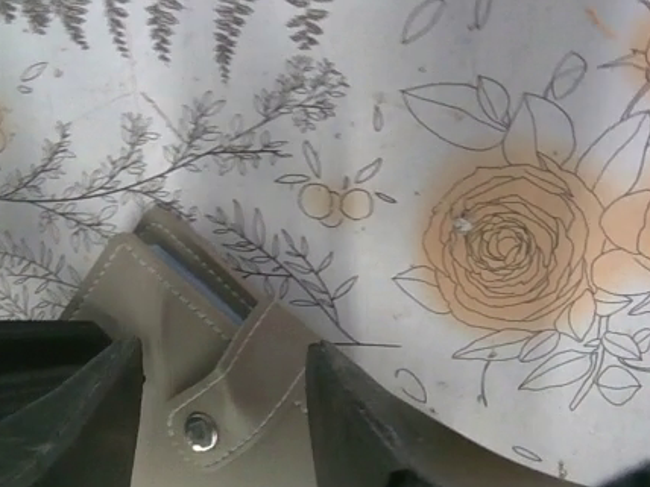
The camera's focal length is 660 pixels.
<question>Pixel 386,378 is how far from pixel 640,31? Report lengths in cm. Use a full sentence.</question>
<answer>In the real scene, pixel 640,31 and pixel 386,378 are separated by 9.8 cm, point to point.</answer>
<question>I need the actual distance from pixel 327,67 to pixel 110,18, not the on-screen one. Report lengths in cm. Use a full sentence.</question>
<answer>The 3D distance between pixel 327,67 and pixel 110,18 comes to 6.2 cm.</answer>
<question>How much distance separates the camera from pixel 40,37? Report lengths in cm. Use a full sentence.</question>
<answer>In this image, the depth of pixel 40,37 is roughly 18.1 cm.</answer>
